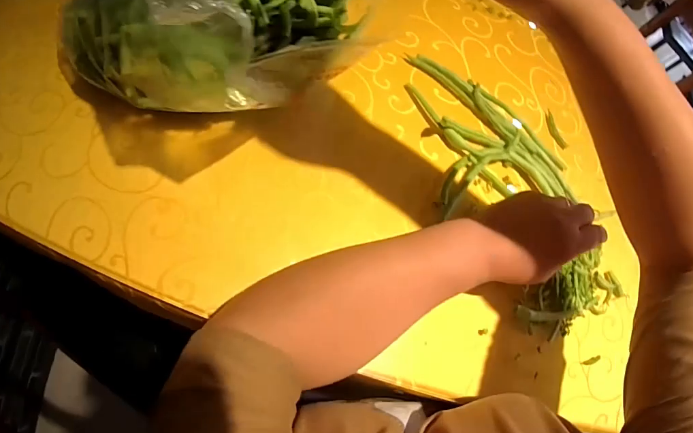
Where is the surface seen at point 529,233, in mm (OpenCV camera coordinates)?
(150, 12, 321)

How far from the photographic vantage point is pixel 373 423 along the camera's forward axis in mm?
270

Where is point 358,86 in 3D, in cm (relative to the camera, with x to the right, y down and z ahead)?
(1.0, -13.5, 42.1)

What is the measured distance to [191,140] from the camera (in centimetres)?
35.4

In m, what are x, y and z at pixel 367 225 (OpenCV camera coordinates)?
(0.018, 0.008, 0.370)

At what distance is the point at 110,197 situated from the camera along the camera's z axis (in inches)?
12.47

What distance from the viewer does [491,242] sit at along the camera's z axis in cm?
32.1

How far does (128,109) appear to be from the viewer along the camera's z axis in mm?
342

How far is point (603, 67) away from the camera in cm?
18.5

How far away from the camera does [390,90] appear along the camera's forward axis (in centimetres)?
42.8

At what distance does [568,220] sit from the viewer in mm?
311

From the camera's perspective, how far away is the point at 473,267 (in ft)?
1.048
